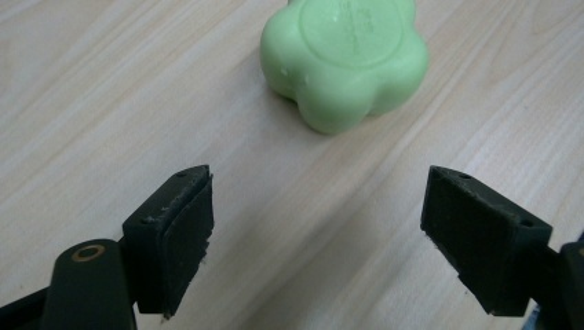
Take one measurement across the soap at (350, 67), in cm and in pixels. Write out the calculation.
True size ≈ 6.2 cm
Endpoints: (262, 67), (426, 67)
Size in pixels = 426 - 262 = 164 px
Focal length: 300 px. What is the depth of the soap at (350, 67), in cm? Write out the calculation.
Distance = focal length × true size / size in pixels = 300 × 6.2 / 164 = 11.3 cm
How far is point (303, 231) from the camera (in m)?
0.125
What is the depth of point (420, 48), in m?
0.109
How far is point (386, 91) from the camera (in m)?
0.110
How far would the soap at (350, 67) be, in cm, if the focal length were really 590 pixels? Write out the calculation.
Distance = focal length × true size / size in pixels = 590 × 6.2 / 164 = 22.3 cm
